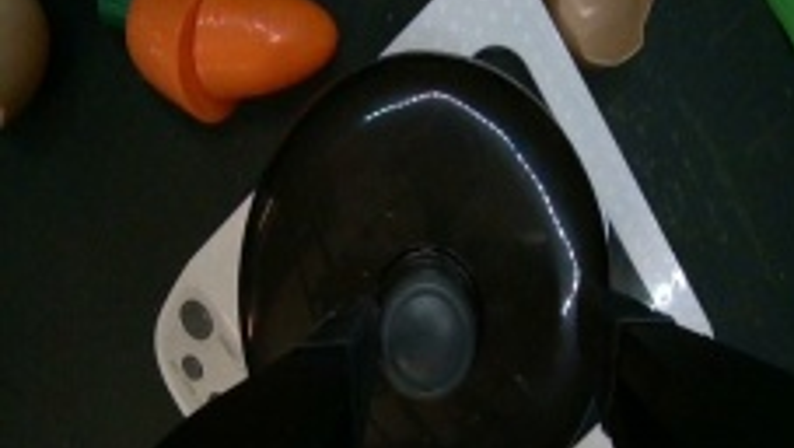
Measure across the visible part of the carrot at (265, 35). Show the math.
True size ≈ 5.2 cm
Opposite edges: (197, 35), (337, 35)
Size in pixels = 337 − 197 = 140 px
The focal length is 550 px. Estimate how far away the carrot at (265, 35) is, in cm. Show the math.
Distance from the camera = focal length × true size ÷ size in pixels = 550 × 5.2 ÷ 140 = 20.4 cm
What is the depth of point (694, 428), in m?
0.089
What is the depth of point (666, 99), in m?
0.249
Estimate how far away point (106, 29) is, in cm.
23.5
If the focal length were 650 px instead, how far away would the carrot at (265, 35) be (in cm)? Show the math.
Distance from the camera = focal length × true size ÷ size in pixels = 650 × 5.2 ÷ 140 = 24.1 cm
